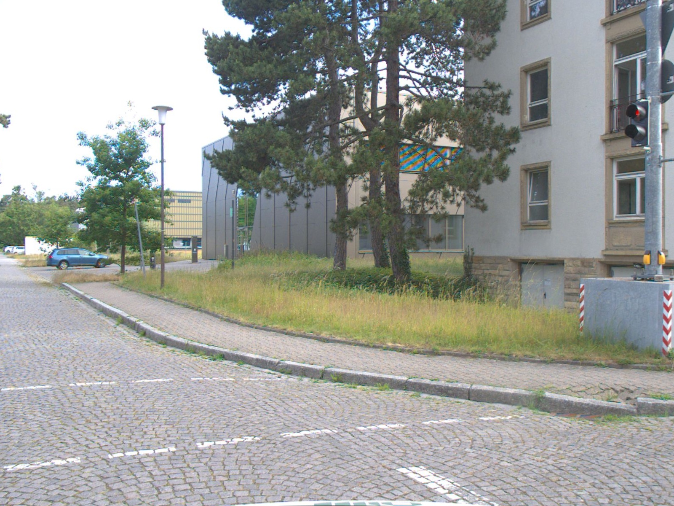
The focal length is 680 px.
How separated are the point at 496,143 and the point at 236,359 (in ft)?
46.5

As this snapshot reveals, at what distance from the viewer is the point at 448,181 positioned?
66.8 feet

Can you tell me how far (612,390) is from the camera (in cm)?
772

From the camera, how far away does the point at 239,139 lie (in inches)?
880

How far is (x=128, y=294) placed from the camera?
21.3 metres

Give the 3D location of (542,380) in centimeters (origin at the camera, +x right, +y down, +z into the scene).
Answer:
(245, 145, 814)

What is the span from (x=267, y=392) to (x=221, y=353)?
2.86m

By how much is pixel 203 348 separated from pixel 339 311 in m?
2.68

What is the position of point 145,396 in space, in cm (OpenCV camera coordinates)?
(-205, 146, 728)

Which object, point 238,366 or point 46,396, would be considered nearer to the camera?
point 46,396

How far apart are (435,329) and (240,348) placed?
3.07m

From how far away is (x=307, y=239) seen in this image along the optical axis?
139ft

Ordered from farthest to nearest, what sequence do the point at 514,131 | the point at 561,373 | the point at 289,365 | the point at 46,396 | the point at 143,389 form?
the point at 514,131 → the point at 289,365 → the point at 561,373 → the point at 143,389 → the point at 46,396

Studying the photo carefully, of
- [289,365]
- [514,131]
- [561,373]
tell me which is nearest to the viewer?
[561,373]

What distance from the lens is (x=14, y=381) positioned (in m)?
8.03

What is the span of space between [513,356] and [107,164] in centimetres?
2532

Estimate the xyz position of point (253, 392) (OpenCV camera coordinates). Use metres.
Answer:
(-0.95, 1.51, 7.71)

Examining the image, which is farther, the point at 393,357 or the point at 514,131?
the point at 514,131

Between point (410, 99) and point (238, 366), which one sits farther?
point (410, 99)

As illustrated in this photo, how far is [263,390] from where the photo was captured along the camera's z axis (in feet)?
25.8

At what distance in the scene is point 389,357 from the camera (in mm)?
9705

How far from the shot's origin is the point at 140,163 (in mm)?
30979

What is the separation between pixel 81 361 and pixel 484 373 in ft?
18.0
